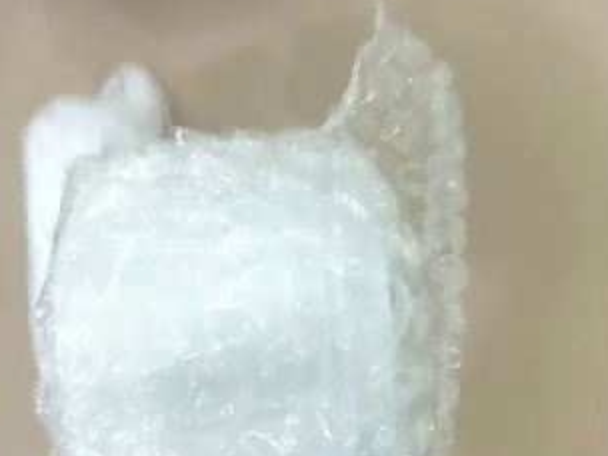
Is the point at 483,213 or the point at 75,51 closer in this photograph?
the point at 483,213

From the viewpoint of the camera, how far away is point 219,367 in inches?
3.66

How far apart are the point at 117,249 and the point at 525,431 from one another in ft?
1.281

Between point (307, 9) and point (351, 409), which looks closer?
point (351, 409)

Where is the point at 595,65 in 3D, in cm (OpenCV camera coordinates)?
(15.7, -9.0, 36.6)

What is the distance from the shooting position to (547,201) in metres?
0.392

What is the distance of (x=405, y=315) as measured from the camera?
94 mm

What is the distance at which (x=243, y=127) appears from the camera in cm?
42.1

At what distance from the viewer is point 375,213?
0.099 metres

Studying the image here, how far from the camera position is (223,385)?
9.3cm

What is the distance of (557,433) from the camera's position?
0.424 m

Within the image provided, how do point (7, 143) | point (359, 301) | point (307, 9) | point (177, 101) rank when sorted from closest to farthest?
point (359, 301)
point (307, 9)
point (177, 101)
point (7, 143)

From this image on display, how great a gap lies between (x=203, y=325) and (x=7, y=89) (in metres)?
0.413

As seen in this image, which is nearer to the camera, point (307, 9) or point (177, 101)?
point (307, 9)

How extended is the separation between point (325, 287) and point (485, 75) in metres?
0.319

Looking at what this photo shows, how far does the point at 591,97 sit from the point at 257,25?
18.9 centimetres

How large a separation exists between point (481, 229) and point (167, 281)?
1.091 feet

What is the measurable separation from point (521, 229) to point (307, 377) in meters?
0.330

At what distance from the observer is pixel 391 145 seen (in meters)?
0.134

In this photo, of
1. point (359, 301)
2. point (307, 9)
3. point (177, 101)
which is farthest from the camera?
point (177, 101)

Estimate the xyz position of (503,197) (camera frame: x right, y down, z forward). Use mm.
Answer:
(111, -18, 397)

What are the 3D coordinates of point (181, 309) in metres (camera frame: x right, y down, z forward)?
(-0.016, 0.010, 0.093)

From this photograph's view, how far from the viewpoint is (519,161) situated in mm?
390
